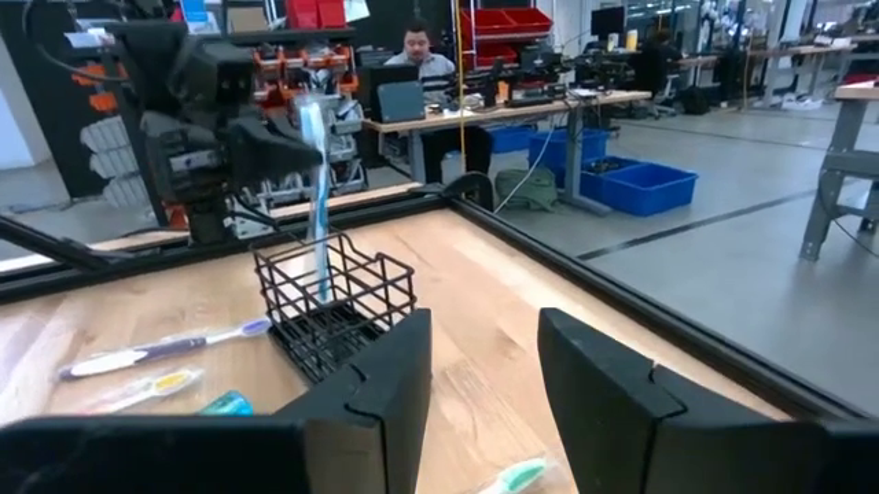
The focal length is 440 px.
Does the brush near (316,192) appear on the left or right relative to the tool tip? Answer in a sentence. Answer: Relative to my fingers, the brush near (316,192) is on my left.
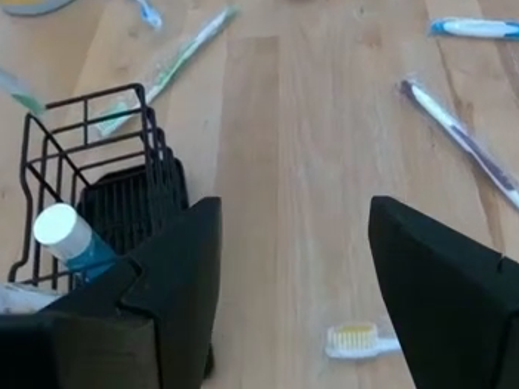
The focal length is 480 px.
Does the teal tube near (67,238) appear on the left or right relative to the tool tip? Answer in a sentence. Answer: Relative to my fingers, the teal tube near (67,238) is on my left.
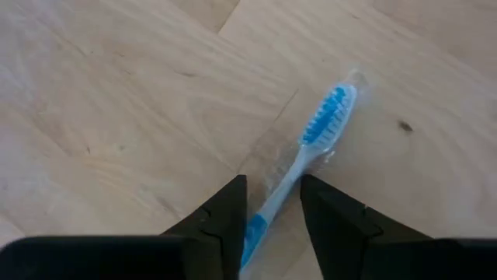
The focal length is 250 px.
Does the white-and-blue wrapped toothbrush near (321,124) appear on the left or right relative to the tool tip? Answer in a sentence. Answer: Relative to my fingers, the white-and-blue wrapped toothbrush near (321,124) is on my right.
